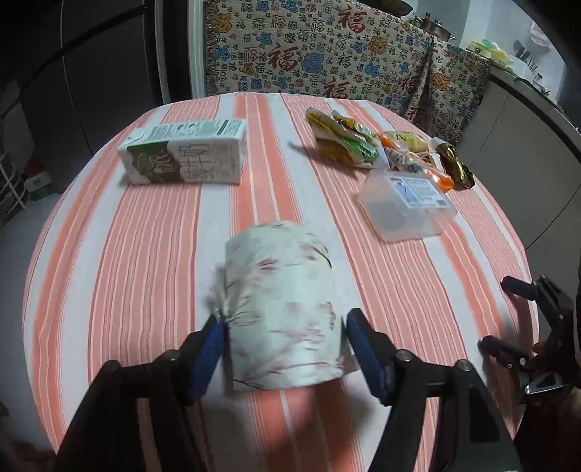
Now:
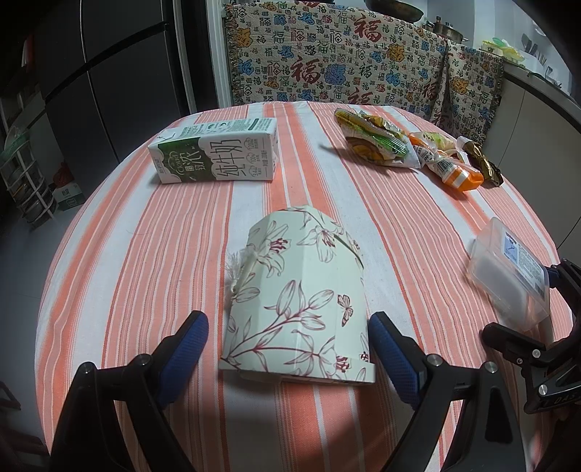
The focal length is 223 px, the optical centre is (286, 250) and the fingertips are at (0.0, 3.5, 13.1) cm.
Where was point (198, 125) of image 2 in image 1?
[168, 125]
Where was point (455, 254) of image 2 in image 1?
[417, 260]
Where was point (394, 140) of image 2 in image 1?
[364, 144]
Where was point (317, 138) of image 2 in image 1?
[287, 137]
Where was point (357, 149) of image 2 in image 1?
[327, 150]
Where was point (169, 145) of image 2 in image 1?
[138, 148]
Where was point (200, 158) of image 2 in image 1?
[169, 161]
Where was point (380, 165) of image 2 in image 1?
[349, 166]
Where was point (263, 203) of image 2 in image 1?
[230, 208]
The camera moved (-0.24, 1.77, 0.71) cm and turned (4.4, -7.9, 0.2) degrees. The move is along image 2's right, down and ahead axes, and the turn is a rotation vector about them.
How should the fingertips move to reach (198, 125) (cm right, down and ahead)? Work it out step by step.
Same point in image 1: (168, 125)
Lens distortion: too large to triangulate
Depth by eye ≈ 18.4 cm
Right of the camera ≈ -8.7 cm
Down from the camera ≈ -12.4 cm
From the fingertips = (right, down, depth) - fingertips = (-8.7, -12.4, 18.4) - (0.0, 3.5, 13.1) = (-8.7, -15.9, 5.3) cm
Between the fingers? no
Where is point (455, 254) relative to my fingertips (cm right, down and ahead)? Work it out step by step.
Same point in image 1: (417, 260)
Lens distortion: large, but it has little effect on this depth
Corrected for the turn = (417, 260) rotated by (-4.4, 7.9, -0.2) degrees = (464, 279)
Parallax in y = 279 - 254 = 25 px
Pixels from centre = 279 - 250 = 29 px
Depth = (focal length · move down - pixels from centre · move ahead) / parallax = (223 · 1.77 - 29 · 0.71) / 25 = (394.71 - 20.59) / 25 = 374.12 / 25 = 15.0 cm
Right of the camera ≈ 14.4 cm
Down from the camera ≈ 0.3 cm
From the fingertips = (right, down, depth) - fingertips = (14.4, 0.3, 15.0) - (0.0, 3.5, 13.1) = (14.4, -3.2, 1.9) cm
Between the fingers? no
